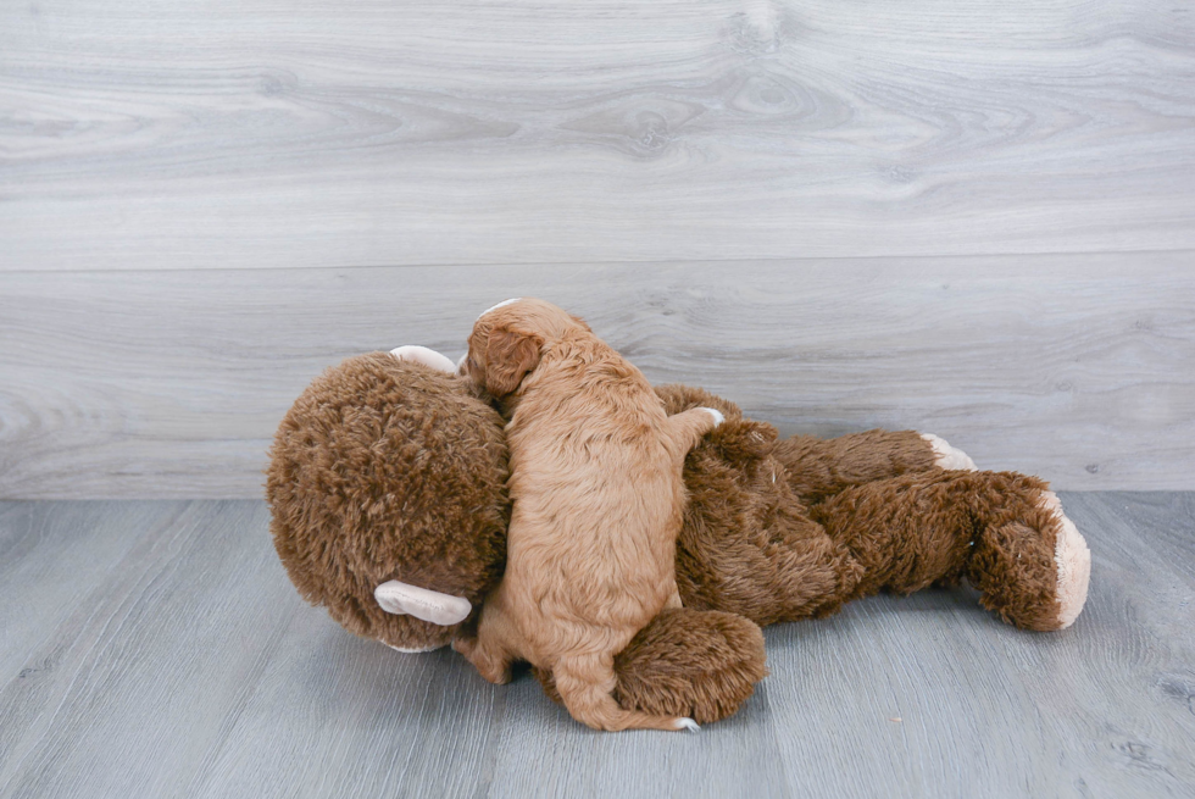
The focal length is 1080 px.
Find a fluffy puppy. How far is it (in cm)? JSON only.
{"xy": [578, 508], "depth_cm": 68.0}
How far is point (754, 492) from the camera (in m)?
0.801
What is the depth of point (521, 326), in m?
0.718
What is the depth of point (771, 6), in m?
0.838
